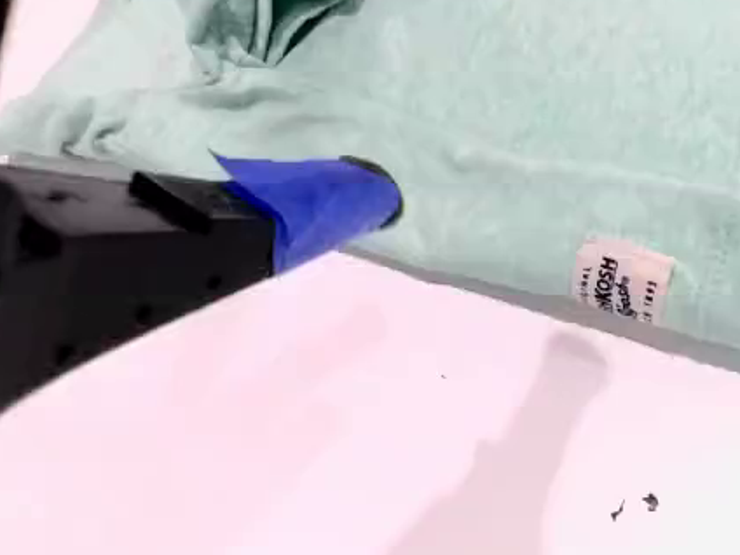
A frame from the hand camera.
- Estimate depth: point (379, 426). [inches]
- Approximately 7.0 in.
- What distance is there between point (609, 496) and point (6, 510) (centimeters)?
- Somewhere around 17.8 cm.
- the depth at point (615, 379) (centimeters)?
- Close to 14.8 cm.
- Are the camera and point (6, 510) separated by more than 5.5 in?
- Yes.
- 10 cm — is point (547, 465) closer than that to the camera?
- No.
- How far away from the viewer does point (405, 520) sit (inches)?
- 6.4 in, roughly.
